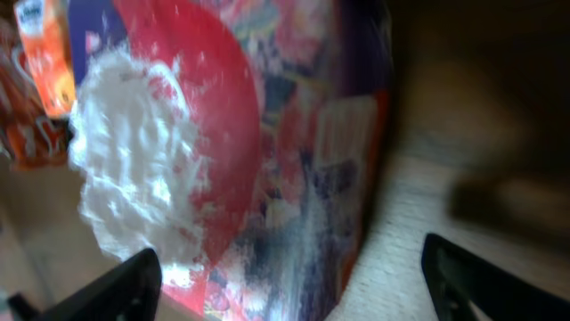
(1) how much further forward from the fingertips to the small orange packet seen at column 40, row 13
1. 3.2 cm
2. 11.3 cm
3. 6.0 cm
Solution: 2
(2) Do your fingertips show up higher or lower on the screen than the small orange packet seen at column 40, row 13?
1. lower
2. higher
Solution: 1
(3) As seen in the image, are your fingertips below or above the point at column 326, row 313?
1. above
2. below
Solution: 1
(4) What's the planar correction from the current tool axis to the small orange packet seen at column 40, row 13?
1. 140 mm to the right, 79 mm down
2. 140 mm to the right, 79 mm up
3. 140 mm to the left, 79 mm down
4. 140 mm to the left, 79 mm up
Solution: 4
